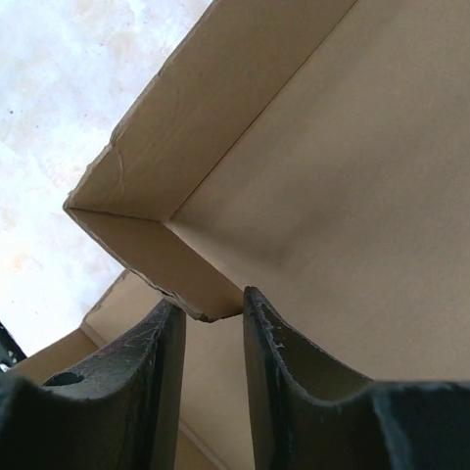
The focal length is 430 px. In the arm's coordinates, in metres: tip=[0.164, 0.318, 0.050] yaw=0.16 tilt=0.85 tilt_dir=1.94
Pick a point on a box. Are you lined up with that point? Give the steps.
Box: at (448, 196)
Spot straight below the gripper: (215, 296)
Offset right in the picture ≈ 0.084 m
Offset up in the picture ≈ 0.037 m
Picture right, in the arm's axes = (cos(yaw), sin(yaw)) = (cos(0.16), sin(0.16)) = (0.987, 0.159)
Picture up, in the arm's axes = (-sin(yaw), cos(yaw)) = (-0.159, 0.987)
Move = offset right * picture right + offset up * picture up = 0.084 * (0.987, 0.159) + 0.037 * (-0.159, 0.987) = (0.077, 0.050) m
Goal = tip + move = (0.164, 0.318) + (0.077, 0.050) = (0.241, 0.368) m
Length of the move = sqrt(0.077^2 + 0.050^2) = 0.092 m
Lined up (within 0.02 m)? 0.092 >= 0.02, so no
